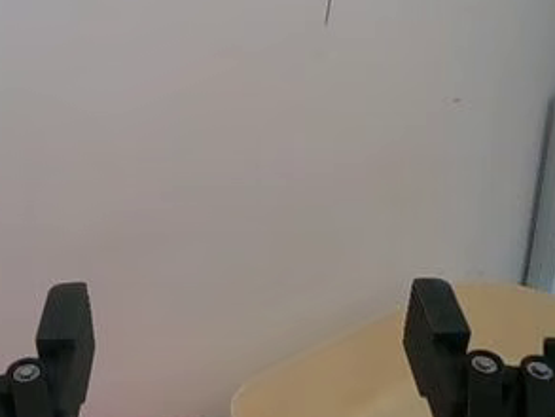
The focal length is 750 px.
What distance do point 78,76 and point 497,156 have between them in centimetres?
56.7

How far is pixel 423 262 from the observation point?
30.85 inches

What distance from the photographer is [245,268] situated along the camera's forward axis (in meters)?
0.568

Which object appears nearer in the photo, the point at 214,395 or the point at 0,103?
the point at 0,103

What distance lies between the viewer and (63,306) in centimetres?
17.0

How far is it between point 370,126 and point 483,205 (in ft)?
0.844

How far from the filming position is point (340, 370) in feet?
2.006

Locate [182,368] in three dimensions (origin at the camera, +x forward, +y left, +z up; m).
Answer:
(0.526, 0.068, -0.114)

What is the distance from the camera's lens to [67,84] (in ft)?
1.350

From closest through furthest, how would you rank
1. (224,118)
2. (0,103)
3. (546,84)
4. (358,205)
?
(0,103), (224,118), (358,205), (546,84)

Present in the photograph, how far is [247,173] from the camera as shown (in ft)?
1.807

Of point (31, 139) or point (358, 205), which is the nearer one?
point (31, 139)

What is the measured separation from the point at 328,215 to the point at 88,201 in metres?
0.262

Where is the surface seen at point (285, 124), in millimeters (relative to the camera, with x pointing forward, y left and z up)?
(575, -5, 64)

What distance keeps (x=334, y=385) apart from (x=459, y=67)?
34.7 centimetres

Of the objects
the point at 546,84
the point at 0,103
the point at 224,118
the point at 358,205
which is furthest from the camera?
the point at 546,84

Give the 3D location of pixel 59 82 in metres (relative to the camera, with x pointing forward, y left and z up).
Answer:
(0.407, 0.120, 0.069)

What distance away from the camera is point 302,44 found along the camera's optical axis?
0.571 meters

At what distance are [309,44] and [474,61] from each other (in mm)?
261

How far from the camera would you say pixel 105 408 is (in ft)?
1.545

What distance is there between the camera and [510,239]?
931mm

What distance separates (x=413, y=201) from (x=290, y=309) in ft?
0.639

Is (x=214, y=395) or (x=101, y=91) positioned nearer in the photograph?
(x=101, y=91)
